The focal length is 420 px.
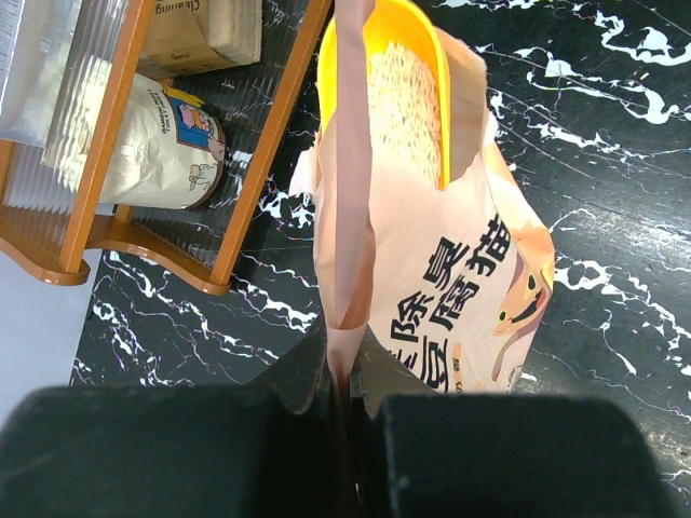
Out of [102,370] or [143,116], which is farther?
[102,370]

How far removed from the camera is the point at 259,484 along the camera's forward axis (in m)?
0.031

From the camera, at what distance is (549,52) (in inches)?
12.83

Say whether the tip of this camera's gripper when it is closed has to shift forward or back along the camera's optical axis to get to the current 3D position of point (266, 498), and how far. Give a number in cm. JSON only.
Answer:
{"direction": "back", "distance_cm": 11.6}

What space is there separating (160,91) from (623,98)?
14.85 inches

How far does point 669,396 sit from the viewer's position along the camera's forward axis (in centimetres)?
29.8

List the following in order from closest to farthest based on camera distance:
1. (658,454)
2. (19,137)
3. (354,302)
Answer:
(354,302)
(658,454)
(19,137)

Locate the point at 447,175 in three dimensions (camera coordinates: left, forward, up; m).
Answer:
(-0.040, 0.169, 0.035)

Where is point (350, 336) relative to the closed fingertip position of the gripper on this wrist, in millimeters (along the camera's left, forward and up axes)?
(-3, -43, 1)

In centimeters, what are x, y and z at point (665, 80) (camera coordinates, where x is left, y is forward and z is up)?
(-22.5, 29.5, 12.9)

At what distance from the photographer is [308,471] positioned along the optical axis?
56 millimetres

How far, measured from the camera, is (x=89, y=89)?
13.22 inches

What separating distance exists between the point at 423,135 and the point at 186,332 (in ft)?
1.371

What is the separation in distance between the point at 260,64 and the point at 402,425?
18.60 inches

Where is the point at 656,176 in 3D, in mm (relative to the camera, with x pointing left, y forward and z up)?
(-222, 298, 62)

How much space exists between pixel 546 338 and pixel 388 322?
8.72 inches

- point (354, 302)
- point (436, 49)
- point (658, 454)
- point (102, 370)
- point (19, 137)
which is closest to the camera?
point (354, 302)

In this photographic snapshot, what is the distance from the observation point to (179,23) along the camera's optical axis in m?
0.378

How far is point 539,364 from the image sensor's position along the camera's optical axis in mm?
333

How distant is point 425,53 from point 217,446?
166 millimetres

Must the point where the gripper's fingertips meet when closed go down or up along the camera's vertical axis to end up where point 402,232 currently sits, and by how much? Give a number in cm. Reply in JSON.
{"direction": "up", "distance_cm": 3.0}

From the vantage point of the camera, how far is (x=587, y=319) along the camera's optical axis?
1.046ft

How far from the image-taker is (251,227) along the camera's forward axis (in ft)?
1.480

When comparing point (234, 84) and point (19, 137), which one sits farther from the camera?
point (234, 84)

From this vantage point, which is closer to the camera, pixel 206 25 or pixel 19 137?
pixel 19 137

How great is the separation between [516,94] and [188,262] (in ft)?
1.195

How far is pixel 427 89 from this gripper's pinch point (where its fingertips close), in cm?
9.5
